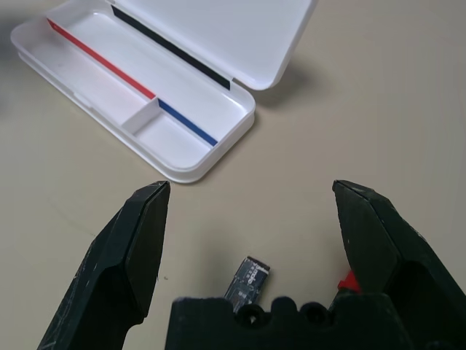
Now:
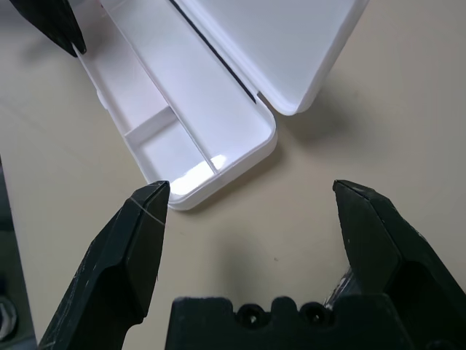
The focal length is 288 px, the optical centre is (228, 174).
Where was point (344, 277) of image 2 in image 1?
hidden
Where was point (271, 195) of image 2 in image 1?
hidden
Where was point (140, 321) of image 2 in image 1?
on the gripper
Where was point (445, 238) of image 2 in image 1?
[295, 251]
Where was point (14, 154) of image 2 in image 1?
out of view
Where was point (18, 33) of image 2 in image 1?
out of view
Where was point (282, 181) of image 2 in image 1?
hidden
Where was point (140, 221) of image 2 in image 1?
on the gripper
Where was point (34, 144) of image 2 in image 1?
out of view
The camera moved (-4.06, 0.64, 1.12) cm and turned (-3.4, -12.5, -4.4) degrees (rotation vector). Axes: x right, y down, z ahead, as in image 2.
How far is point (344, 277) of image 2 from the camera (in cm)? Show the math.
In image 1: hidden, so can't triangulate
Depth ~ 14.4 cm
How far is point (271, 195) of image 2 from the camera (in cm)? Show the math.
In image 1: hidden, so can't triangulate
Depth ~ 16.5 cm
